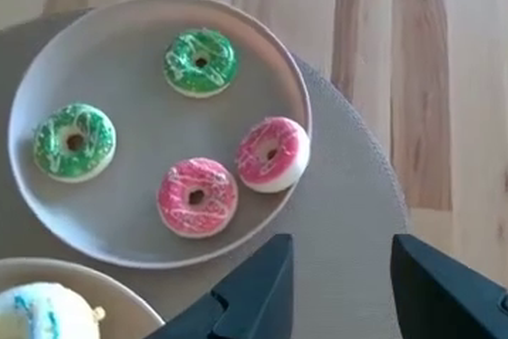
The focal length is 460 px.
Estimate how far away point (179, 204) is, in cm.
27.4
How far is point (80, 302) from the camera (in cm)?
23.6
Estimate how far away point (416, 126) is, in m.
0.323
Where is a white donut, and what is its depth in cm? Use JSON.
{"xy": [37, 318], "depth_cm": 22.2}
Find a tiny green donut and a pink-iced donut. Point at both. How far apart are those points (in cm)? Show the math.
Tiny green donut: at (75, 135), depth: about 28.4 cm
Pink-iced donut: at (199, 187), depth: about 28.3 cm
Offset in the image plane: about 8.4 cm
Depth offset = 28.4 - 28.3 = 0.1 cm
Total distance = sqrt(offset in the image plane^2 + depth offset^2) = sqrt(8.4^2 + 0.1^2) = 8.4 cm
